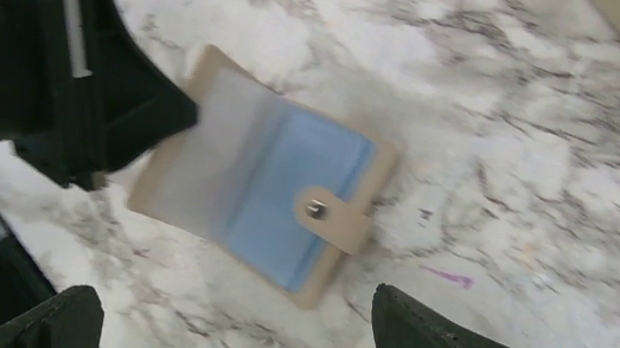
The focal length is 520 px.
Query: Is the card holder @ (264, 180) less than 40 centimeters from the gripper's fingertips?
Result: yes
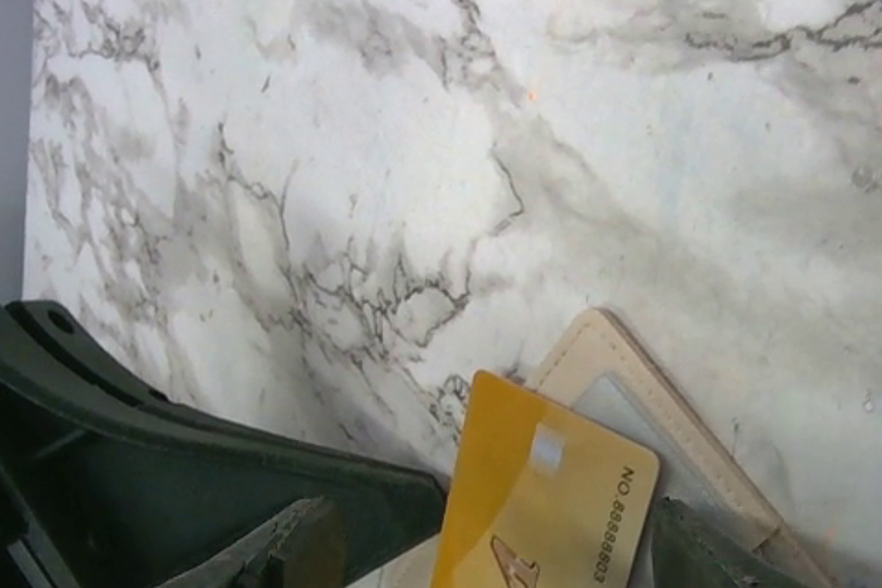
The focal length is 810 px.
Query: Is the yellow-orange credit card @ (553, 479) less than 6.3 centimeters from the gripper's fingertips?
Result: yes
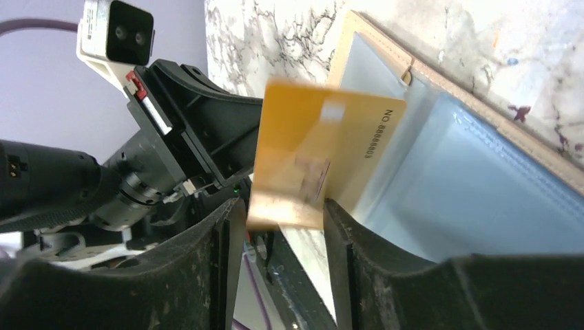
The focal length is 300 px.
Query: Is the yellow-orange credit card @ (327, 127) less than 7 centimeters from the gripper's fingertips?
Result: yes
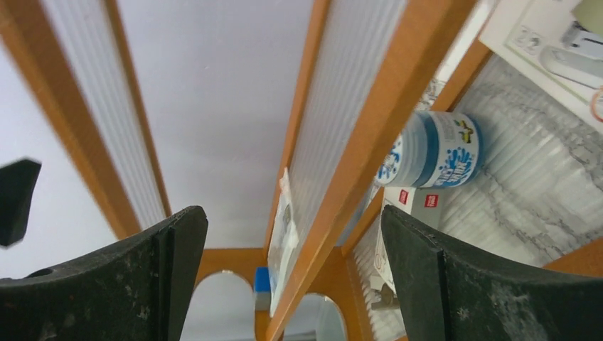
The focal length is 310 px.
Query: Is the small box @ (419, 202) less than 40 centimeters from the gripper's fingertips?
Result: yes
